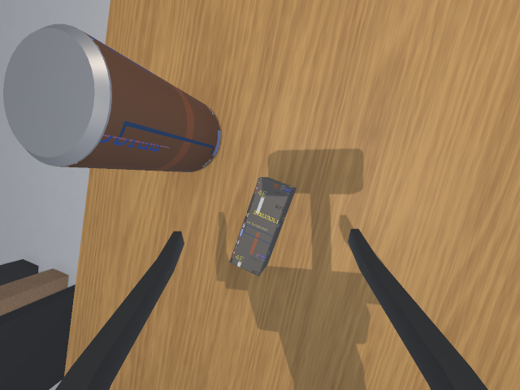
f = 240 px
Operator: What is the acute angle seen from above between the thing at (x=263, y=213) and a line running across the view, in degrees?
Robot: 70°.
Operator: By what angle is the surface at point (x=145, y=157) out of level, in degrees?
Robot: 90°.
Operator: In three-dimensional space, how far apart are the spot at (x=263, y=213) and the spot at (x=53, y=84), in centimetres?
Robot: 13.7 centimetres.
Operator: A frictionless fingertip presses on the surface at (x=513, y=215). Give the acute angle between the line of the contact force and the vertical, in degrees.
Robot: 0°.
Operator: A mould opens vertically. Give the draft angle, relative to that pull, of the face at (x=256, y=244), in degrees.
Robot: 90°.
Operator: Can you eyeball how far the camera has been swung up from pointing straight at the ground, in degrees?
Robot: 16°.
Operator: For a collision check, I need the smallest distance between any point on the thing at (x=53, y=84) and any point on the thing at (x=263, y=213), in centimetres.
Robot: 5.2 centimetres.
